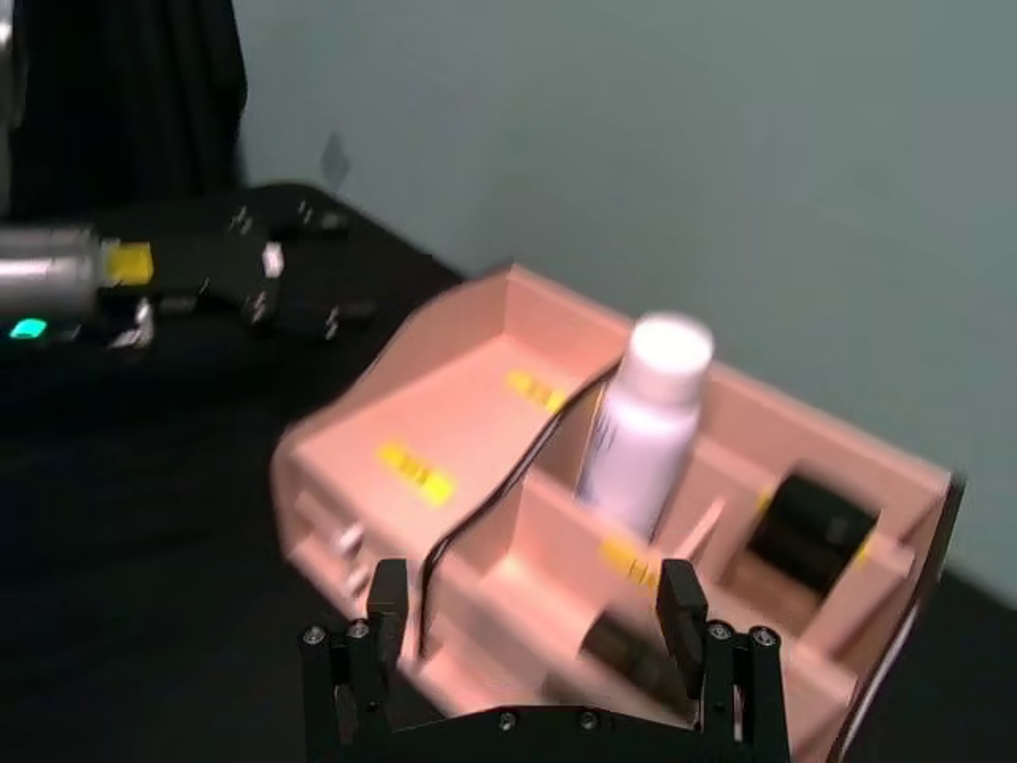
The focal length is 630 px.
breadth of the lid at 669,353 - 3.2 centimetres
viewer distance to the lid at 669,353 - 24.9 centimetres
